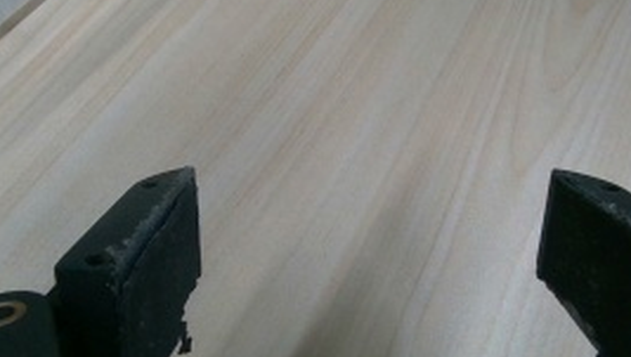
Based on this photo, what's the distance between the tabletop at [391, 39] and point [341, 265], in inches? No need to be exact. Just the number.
3

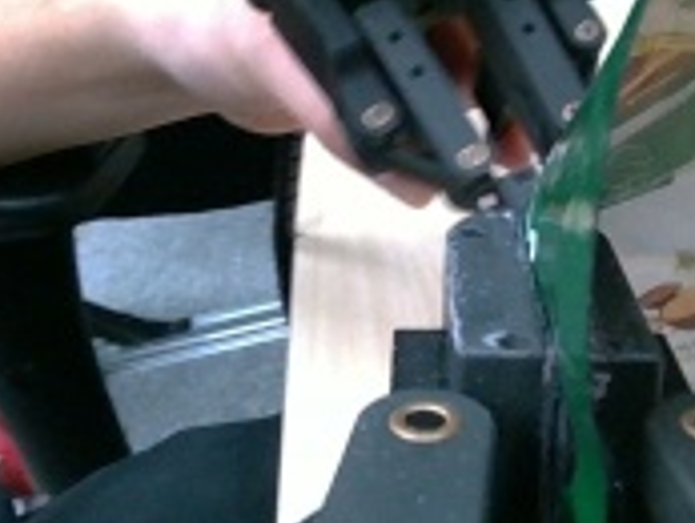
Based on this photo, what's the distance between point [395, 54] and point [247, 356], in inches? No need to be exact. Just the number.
46

